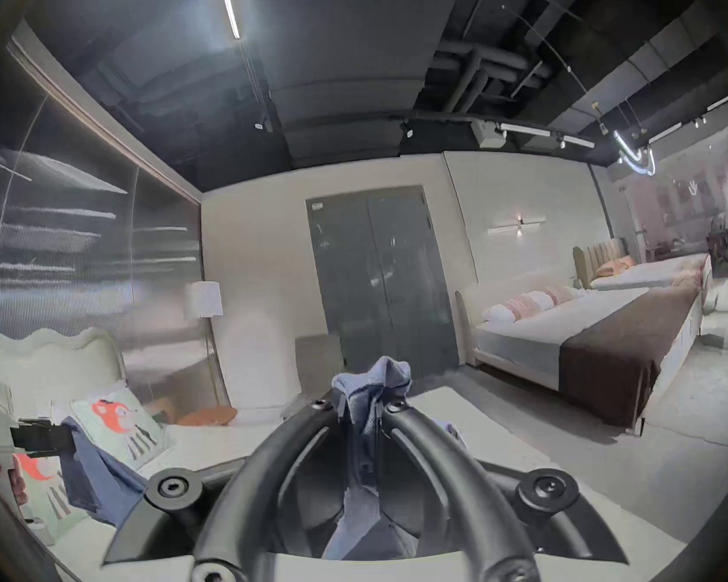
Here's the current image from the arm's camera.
the spot at pixel <503, 300>–the spot at pixel <298, 353> distance (cm): 231
the spot at pixel <206, 104>–the spot at pixel <426, 183> distance (cm): 306
the spot at pixel <312, 372>–the spot at pixel <556, 242> distance (cm): 380
closer to camera (the spot at pixel <298, 353> vs the spot at pixel <556, 242>): spot at pixel <298, 353>
the spot at pixel <503, 300> depth value (cm): 264
the spot at pixel <220, 306> depth (from camera) (cm): 203
